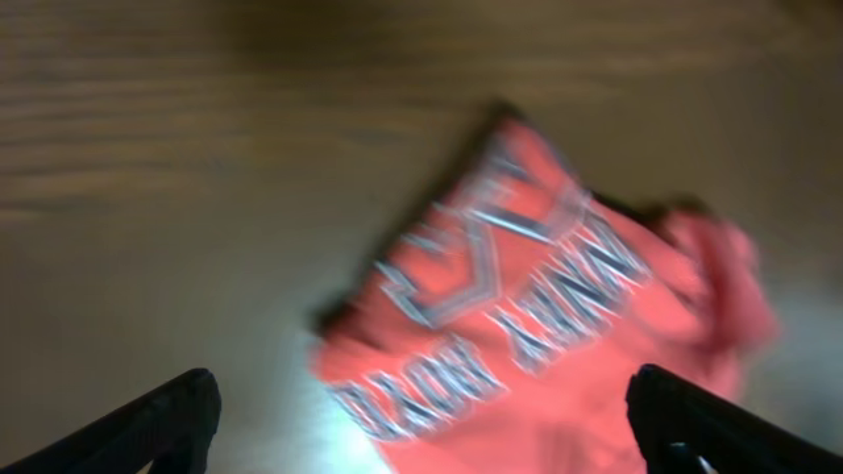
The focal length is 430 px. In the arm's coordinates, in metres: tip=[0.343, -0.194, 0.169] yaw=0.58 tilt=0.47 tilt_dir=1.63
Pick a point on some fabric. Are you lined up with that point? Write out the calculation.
Fabric: at (531, 295)
Spot straight below the gripper: (353, 277)
Gap right in the picture ≈ 0.112 m
Gap up in the picture ≈ -0.013 m
Picture right, in the arm's axes = (cos(yaw), sin(yaw)) = (cos(0.58), sin(0.58)) = (0.836, 0.548)
Picture up, in the arm's axes = (-sin(yaw), cos(yaw)) = (-0.548, 0.836)
Move = gap right × picture right + gap up × picture up = 0.112 × (0.836, 0.548) + (-0.013) × (-0.548, 0.836) = (0.101, 0.051) m
New position = tip + move = (0.343, -0.194) + (0.101, 0.051) = (0.444, -0.143) m
Length of the move = √(0.101² + 0.051²) = 0.113 m
Lined up (within 0.02 m)? 0.113 ≥ 0.02, so no
